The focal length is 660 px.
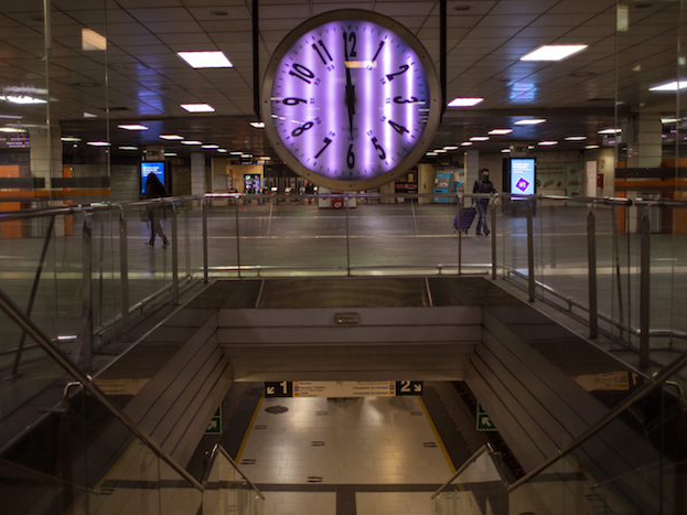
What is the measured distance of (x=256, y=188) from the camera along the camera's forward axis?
4867 centimetres

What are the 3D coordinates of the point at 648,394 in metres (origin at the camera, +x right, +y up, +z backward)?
(1.36, -0.61, -2.95)

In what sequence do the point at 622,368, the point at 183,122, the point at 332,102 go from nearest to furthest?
the point at 332,102 → the point at 622,368 → the point at 183,122

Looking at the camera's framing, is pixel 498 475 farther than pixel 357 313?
No

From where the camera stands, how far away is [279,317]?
7268 mm

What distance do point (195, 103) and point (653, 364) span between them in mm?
13380

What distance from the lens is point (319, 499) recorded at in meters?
9.83

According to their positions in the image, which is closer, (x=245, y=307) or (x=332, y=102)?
(x=332, y=102)

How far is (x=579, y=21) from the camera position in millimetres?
8131

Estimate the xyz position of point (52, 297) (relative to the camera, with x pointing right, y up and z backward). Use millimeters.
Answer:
(-1702, -232, -3854)

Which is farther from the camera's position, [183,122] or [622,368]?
[183,122]

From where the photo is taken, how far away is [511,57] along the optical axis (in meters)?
10.5

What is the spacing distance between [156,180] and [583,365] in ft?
32.3

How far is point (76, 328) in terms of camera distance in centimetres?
389

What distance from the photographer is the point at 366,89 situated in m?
3.12

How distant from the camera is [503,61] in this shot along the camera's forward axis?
10.7 meters

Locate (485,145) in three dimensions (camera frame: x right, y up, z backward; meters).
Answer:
(6.87, 5.44, -32.02)

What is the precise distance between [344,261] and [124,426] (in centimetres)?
523

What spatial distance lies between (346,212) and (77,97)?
8525 mm

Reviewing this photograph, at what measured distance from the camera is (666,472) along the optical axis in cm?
277

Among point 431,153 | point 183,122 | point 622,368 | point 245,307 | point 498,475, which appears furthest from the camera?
point 431,153

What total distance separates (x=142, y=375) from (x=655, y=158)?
230 inches

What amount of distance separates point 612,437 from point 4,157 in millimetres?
5280
